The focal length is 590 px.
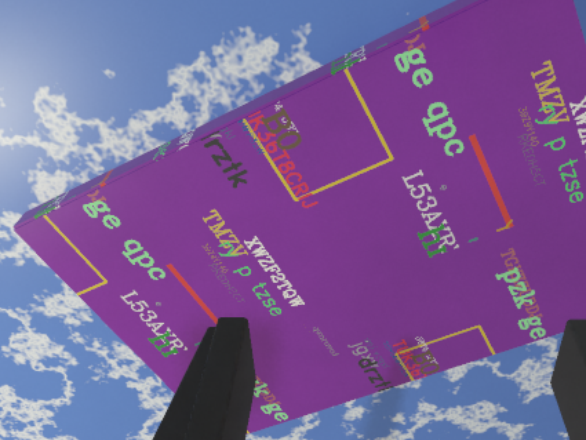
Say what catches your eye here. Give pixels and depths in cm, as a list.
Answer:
- book [372,210]: 21.8 cm

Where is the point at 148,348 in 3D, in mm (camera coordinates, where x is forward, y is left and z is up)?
(269, 63, -57)

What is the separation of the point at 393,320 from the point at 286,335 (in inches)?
1.86

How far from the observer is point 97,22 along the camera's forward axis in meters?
0.20

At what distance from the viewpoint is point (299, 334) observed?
25.7 cm

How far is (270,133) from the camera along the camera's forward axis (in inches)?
8.03

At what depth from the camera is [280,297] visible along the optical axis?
0.806 feet

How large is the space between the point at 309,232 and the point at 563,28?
0.11 metres

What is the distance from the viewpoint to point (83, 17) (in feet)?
0.66

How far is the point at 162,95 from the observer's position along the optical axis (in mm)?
213

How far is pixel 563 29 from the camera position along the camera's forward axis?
17.4 centimetres

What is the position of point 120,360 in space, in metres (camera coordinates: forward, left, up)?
(0.292, 0.082, -0.067)

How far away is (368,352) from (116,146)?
0.14 meters

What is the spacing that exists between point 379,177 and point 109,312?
13.0 centimetres

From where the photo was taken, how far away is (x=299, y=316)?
25.1cm
